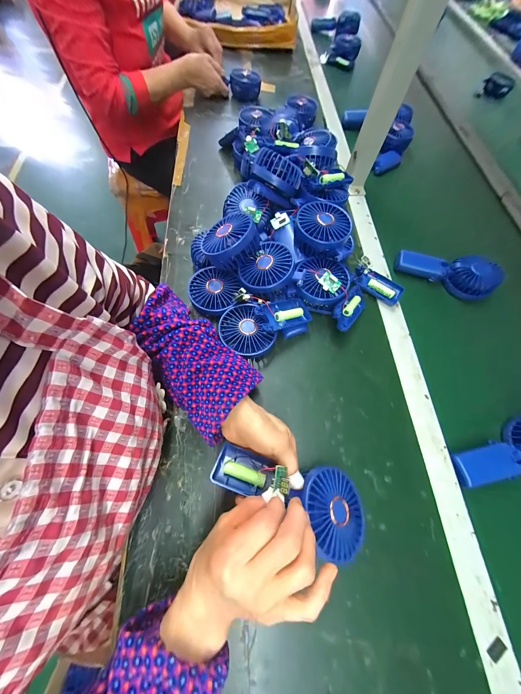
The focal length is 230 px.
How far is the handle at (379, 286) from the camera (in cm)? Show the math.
Opposite edges: (355, 273), (400, 298)
Physical size ~ 9.8 cm
Size in pixels = sqrt((400 - 355)**2 + (298 - 273)**2) = 51 px
Distance = focal length * physical size / size in pixels = 230 * 9.8 / 51 = 44.2 cm
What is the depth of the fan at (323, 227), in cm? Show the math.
Opposite edges: (294, 227), (352, 227)
Physical size ~ 9.6 cm
Size in pixels = 352 - 294 = 58 px
Distance = focal length * physical size / size in pixels = 230 * 9.6 / 58 = 38.1 cm
